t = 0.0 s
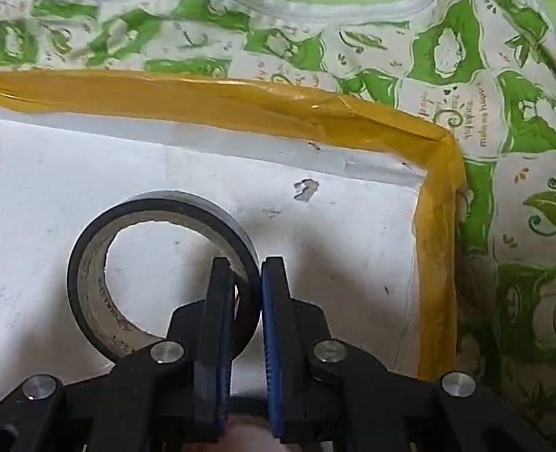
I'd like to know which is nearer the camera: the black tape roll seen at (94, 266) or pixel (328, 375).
pixel (328, 375)

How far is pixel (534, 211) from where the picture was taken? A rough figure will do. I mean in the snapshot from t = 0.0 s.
5 inches

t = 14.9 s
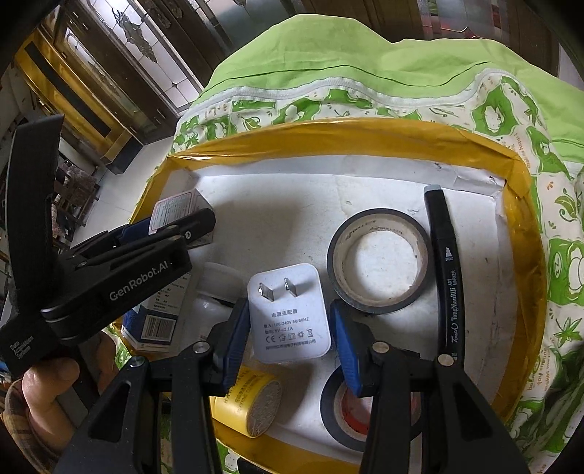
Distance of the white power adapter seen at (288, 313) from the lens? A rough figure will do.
4 inches

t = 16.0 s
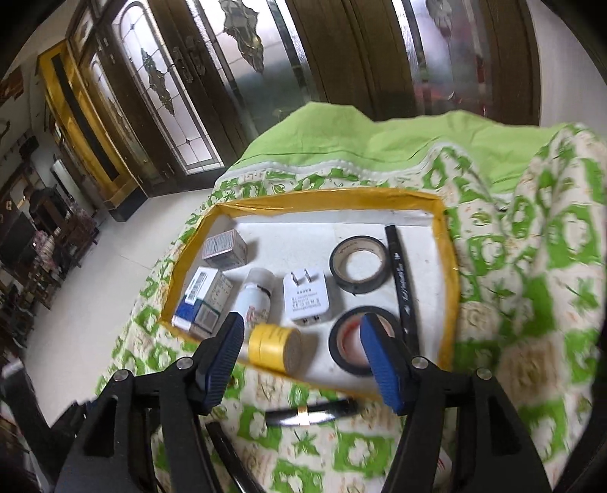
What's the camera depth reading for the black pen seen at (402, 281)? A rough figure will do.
8 inches

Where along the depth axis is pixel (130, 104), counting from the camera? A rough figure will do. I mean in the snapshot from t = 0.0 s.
7 inches

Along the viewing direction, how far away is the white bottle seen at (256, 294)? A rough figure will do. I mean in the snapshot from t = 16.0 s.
9 inches

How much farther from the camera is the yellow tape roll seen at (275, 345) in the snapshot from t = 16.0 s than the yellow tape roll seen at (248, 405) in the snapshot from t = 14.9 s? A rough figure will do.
3 inches

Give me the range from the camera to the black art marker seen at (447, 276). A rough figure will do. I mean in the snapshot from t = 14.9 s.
4 inches

